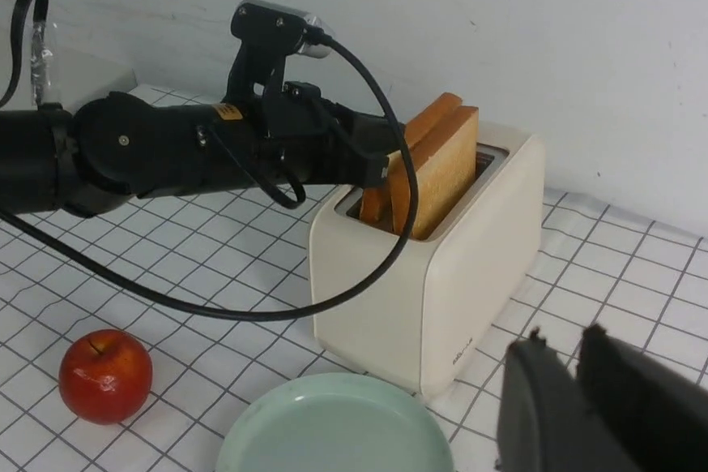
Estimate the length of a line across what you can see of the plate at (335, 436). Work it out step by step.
Actual size ≈ 17.7 cm
Opposite edges: (228, 433), (441, 433)
Size in the image = 441 - 228 = 213 px
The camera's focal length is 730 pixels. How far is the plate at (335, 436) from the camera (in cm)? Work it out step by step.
Depth = focal length * actual size / size in the image = 730 * 17.7 / 213 = 60.7 cm
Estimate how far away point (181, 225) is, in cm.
92.4
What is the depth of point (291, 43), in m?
0.498
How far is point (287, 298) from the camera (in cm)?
78.3
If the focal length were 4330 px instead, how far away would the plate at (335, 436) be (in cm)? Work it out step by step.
Depth = focal length * actual size / size in the image = 4330 * 17.7 / 213 = 359.8 cm
